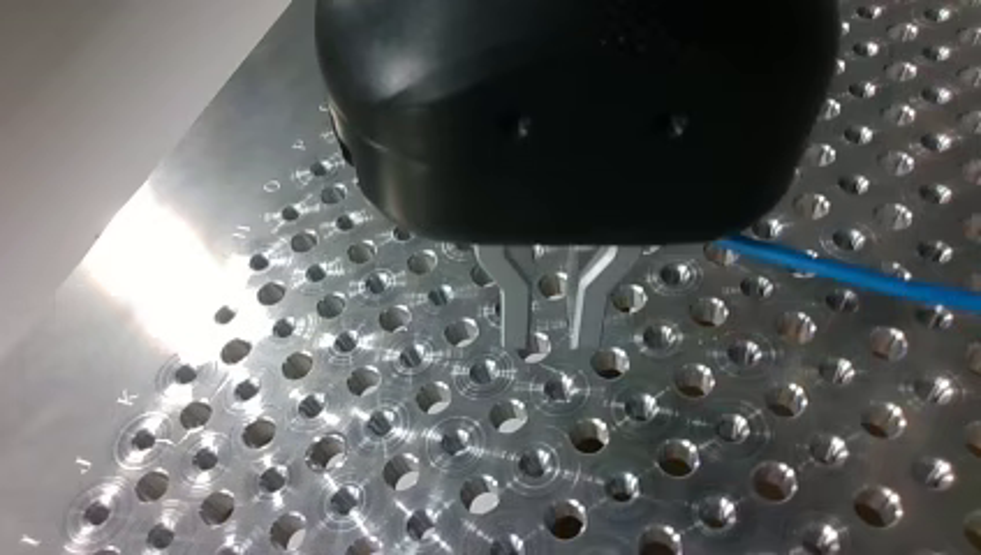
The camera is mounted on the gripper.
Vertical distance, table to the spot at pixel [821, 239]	0 cm
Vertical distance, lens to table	15 cm
